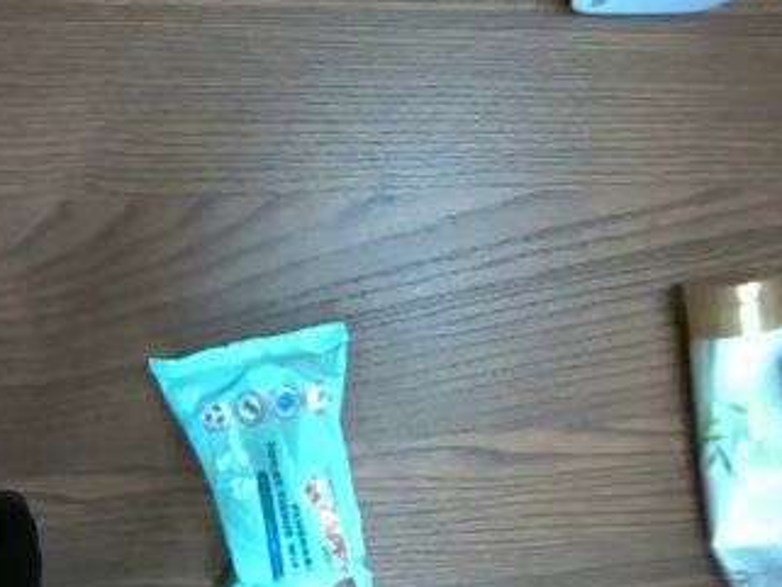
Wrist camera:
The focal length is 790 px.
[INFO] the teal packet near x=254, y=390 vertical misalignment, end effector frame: 13.4 centimeters down.
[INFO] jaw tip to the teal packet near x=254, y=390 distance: 26.8 centimeters.
